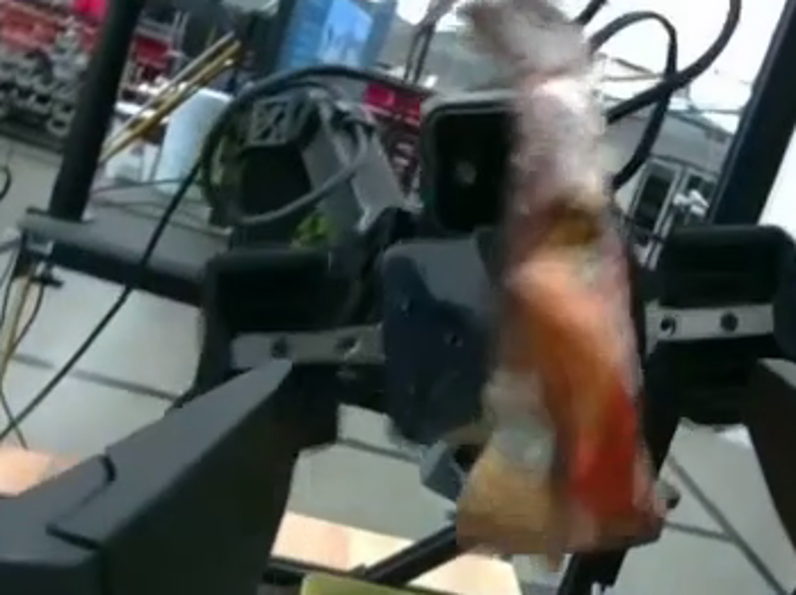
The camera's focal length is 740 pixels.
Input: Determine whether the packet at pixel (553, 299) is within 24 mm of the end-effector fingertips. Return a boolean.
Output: True
